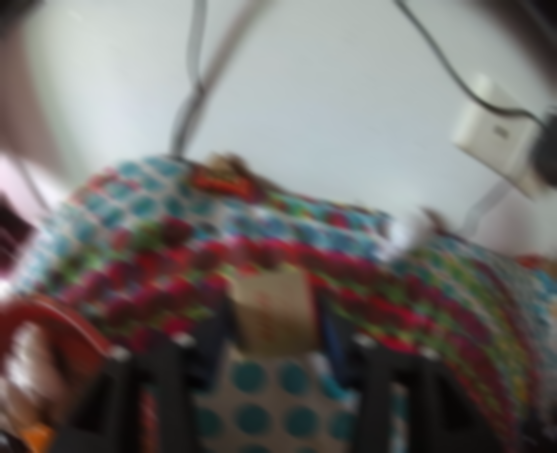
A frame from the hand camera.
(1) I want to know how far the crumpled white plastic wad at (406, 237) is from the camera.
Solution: About 18.2 cm.
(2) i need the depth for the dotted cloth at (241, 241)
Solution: The depth is 20.4 cm.
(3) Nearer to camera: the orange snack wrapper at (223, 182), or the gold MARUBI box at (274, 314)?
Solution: The nearer one is the gold MARUBI box.
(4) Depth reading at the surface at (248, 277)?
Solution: About 11.4 cm from the camera.
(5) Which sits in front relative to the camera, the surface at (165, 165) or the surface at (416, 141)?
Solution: The surface at (416, 141) is closer.
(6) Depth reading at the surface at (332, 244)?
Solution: It's 21.4 cm away.
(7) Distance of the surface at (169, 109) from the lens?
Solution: It's 19.9 cm away.
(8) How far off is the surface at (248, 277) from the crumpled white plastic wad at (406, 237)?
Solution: Roughly 15.0 cm in a straight line.
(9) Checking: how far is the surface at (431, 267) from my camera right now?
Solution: 20.8 cm or so.
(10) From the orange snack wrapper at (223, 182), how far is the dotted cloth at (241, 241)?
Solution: Looks like 7.1 cm.
